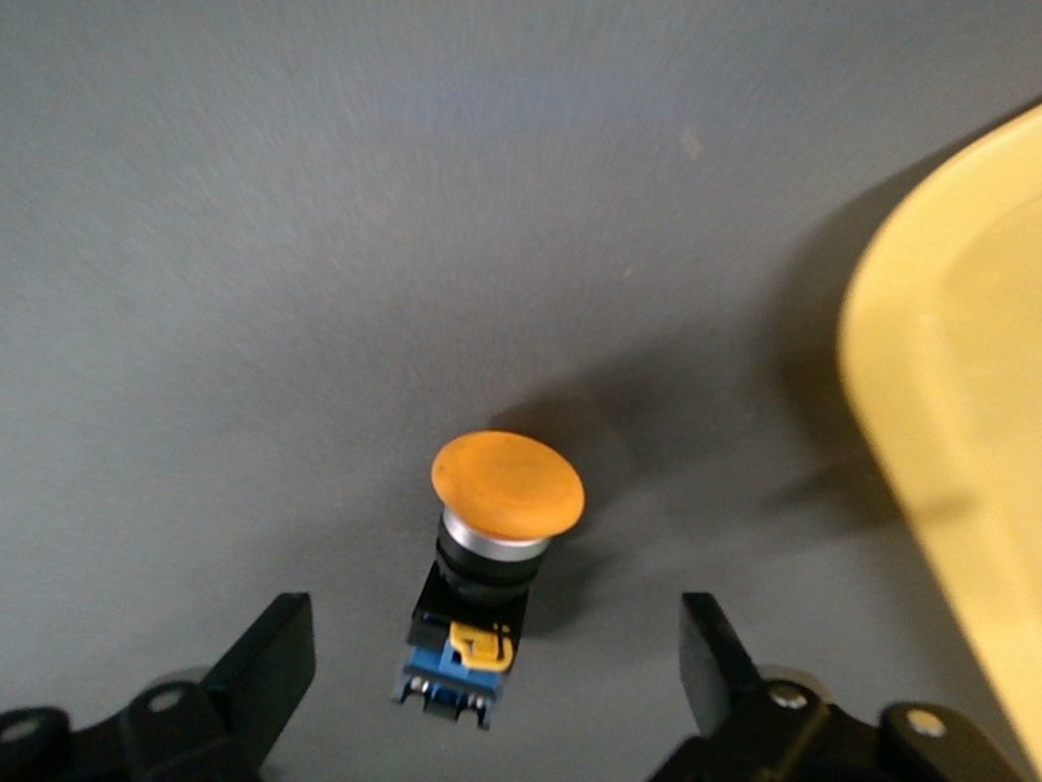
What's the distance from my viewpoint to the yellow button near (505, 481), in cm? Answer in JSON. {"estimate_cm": 16.1}
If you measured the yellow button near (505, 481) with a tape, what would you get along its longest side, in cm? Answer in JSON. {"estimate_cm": 4.0}
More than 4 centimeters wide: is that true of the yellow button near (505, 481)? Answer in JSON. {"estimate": false}
